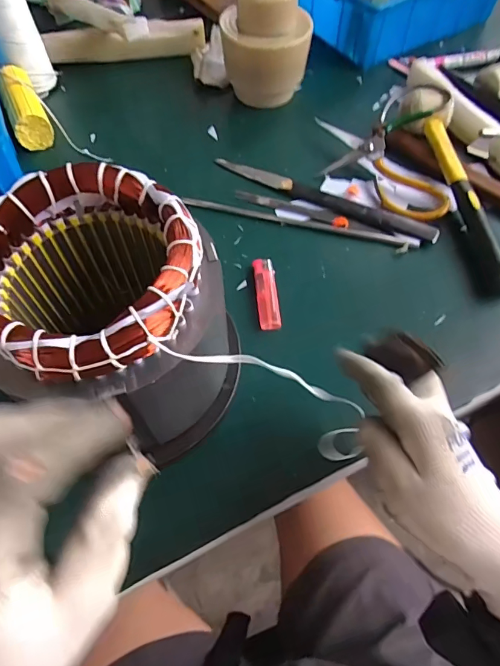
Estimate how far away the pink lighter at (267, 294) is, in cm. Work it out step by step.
Edge pixels: (261, 258), (271, 330)
Physical size across the line of sight ≈ 7.2 cm
Apparent size = √((271 - 261)² + (330 - 258)²) = 73 px
Focal length ≈ 440 px
Distance = focal length · physical size / apparent size = 440 · 7.2 / 73 = 43.4 cm
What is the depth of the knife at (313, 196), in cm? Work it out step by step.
Edge pixels: (215, 161), (438, 240)
Physical size across the line of sight ≈ 27.1 cm
Apparent size = √((438 - 215)² + (240 - 161)²) = 237 px
Distance = focal length · physical size / apparent size = 440 · 27.1 / 237 = 50.3 cm
